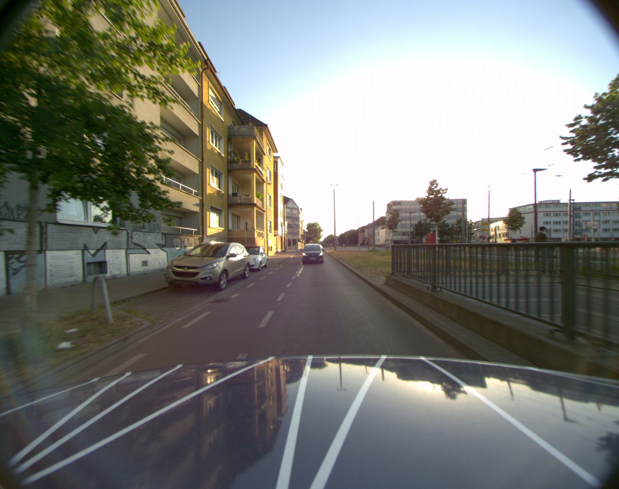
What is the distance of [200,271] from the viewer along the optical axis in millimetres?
6808

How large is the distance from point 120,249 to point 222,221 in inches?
425

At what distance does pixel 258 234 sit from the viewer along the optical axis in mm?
22225

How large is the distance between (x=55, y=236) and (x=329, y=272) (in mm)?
11159

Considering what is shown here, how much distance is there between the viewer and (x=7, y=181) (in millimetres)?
2911

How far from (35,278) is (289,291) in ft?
24.8

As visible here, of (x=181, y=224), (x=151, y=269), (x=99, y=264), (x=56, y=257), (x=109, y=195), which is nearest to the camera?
(x=109, y=195)

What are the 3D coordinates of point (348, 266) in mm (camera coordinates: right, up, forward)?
(2665, -1355, 15384)

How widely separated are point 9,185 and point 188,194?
14.4m

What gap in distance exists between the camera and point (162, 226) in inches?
177

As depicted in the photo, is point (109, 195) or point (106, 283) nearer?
point (109, 195)

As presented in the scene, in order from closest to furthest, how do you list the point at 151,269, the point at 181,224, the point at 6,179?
1. the point at 6,179
2. the point at 151,269
3. the point at 181,224

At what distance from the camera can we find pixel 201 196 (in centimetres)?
1595

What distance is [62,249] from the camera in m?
7.08

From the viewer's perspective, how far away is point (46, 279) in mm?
6746

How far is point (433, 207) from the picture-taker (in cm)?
1625

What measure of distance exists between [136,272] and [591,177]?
1739 cm

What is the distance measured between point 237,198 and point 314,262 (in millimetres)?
10254

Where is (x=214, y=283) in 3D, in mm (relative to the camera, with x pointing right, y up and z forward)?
(-3107, -1186, 6988)

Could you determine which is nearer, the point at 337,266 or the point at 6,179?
the point at 6,179

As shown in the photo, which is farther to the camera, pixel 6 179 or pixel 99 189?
pixel 99 189

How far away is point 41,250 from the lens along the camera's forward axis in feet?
21.5

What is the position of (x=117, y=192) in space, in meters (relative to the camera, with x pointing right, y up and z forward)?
(-3.75, 1.06, 4.23)
